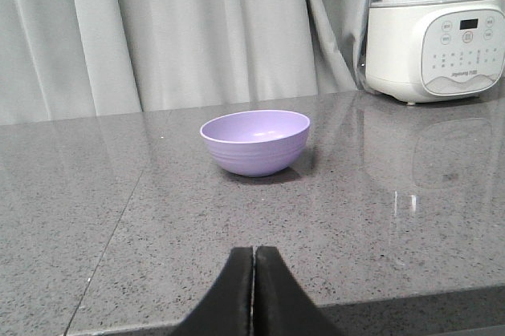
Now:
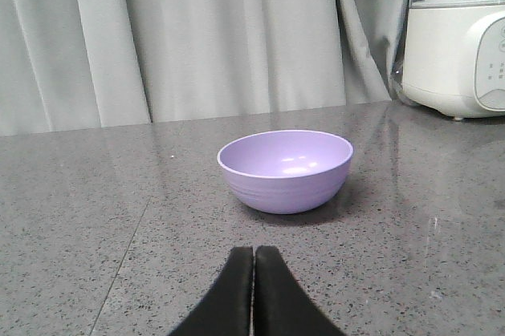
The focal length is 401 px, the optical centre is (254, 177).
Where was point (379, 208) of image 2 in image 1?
[332, 170]
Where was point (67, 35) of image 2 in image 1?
[64, 32]
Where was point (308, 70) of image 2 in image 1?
[283, 63]
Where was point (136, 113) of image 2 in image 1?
[128, 103]
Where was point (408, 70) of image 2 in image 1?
[369, 62]
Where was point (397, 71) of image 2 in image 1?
[362, 64]
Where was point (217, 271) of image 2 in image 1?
[200, 215]
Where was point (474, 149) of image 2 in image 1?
[418, 127]
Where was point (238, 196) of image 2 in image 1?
[217, 162]
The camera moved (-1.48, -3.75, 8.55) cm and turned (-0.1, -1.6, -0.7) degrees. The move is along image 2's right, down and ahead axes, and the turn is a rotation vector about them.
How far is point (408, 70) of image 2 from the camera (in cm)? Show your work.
Same point in image 1: (369, 62)
Lens distortion: small
With the camera's turn undone = (369, 62) rotated by (0.1, 1.6, 0.7) degrees = (383, 62)
Parallax in x = 383 - 408 = -25 px
Pixels from centre = 383 - 254 = 129 px
Depth = (focal length · move right - pixels from centre · move ahead) / parallax = (401 · (-1.48) - 129 · 8.55) / (-25) = (-593.48 - 1102.95) / (-25) = -1696.43 / (-25) = 67.9 cm
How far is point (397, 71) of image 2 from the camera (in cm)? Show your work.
Same point in image 1: (362, 64)
Lens distortion: small
With the camera's turn undone = (362, 64) rotated by (0.1, 1.6, 0.7) degrees = (376, 64)
Parallax in x = 376 - 397 = -21 px
Pixels from centre = 376 - 254 = 122 px
Depth = (focal length · move right - pixels from centre · move ahead) / parallax = (401 · (-1.48) - 122 · 8.55) / (-21) = (-593.48 - 1043.1) / (-21) = -1636.58 / (-21) = 77.9 cm
